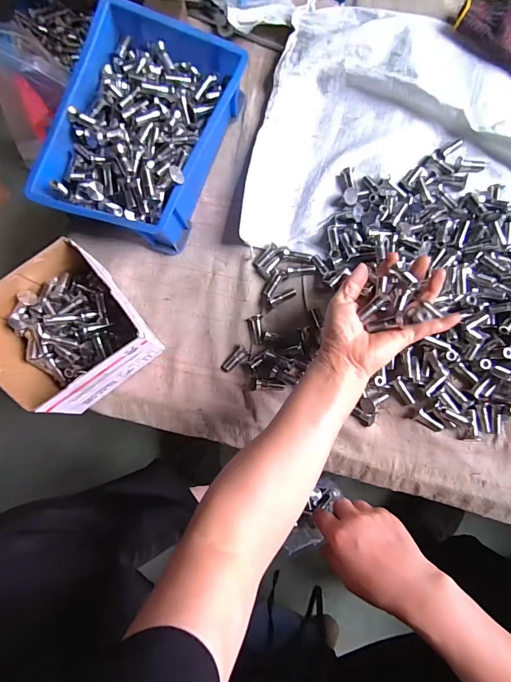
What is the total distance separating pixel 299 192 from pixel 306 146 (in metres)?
0.07

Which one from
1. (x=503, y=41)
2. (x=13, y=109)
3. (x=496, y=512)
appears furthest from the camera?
(x=13, y=109)

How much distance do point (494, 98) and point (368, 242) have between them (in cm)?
26.3

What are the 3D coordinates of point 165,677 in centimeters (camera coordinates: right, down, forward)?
(-4.3, 16.6, 18.4)

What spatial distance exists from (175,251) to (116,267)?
82mm

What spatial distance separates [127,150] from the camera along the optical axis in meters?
0.43

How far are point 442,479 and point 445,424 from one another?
2.41 inches

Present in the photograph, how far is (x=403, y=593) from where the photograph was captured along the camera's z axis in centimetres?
29.5

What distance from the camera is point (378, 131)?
18.88 inches

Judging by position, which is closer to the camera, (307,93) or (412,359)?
(412,359)

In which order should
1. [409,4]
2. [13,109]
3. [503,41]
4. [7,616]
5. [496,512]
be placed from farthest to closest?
[13,109] > [409,4] > [503,41] > [496,512] > [7,616]

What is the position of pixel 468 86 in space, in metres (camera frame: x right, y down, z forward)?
(0.283, -0.337, 0.477)

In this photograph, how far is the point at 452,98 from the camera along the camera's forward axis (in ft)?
1.56

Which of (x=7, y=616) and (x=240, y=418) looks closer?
(x=7, y=616)

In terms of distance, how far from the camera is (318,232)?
0.47m

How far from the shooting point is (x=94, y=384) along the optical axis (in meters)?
0.41

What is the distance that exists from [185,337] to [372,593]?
0.33 m

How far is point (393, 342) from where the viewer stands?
0.34 meters

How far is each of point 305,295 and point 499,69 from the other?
1.308ft

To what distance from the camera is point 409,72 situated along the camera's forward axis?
0.47 metres

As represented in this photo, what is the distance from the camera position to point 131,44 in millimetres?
480

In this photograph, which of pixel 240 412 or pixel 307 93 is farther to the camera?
pixel 307 93

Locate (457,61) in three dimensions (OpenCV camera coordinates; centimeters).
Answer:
(27.4, -37.5, 48.5)
